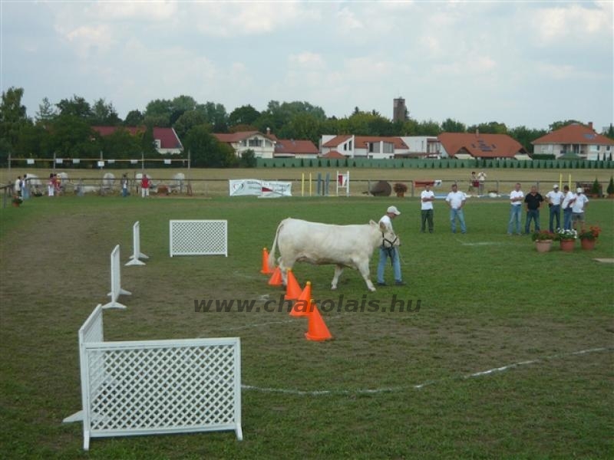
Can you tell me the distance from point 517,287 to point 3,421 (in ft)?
36.2

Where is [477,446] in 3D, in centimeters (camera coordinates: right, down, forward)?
(169, 214, 750)

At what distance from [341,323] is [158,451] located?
225 inches

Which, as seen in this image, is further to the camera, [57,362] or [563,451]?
[57,362]

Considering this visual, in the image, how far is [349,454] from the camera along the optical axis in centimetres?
730

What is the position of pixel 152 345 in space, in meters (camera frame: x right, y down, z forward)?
(-1.58, 1.18, 7.77)

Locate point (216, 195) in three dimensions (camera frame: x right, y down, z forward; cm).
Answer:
(-588, -221, 4906)

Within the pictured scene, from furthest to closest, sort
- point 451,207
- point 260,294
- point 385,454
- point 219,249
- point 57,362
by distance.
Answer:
point 451,207 → point 219,249 → point 260,294 → point 57,362 → point 385,454

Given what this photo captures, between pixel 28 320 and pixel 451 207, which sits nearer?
pixel 28 320

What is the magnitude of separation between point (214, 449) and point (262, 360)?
3051 mm

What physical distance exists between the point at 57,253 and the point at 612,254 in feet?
52.0

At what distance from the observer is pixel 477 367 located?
1020 centimetres

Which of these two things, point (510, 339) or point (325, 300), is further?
point (325, 300)

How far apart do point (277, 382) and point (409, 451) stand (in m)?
2.56

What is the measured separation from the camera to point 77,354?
35.5 ft

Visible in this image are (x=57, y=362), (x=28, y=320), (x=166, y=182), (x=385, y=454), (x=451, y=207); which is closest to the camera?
(x=385, y=454)

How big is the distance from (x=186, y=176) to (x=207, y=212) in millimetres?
34214

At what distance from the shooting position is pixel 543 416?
834 centimetres

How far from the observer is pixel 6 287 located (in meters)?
16.3

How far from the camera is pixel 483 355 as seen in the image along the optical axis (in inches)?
426

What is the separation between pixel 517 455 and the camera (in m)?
7.30

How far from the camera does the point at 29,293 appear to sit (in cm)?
1573

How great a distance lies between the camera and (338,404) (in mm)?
8688
